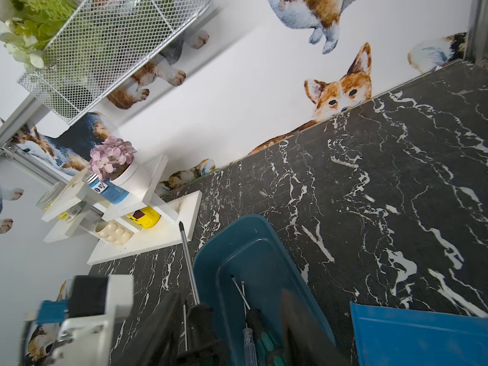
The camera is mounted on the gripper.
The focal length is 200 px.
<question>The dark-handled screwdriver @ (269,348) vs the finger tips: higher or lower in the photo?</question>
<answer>lower</answer>
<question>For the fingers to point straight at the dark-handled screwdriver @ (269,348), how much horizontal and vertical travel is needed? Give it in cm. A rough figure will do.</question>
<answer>5cm to the right and 22cm down</answer>
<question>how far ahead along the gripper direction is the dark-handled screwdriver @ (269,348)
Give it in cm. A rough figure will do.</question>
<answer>10cm</answer>
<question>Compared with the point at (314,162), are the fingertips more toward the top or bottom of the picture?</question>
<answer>bottom</answer>
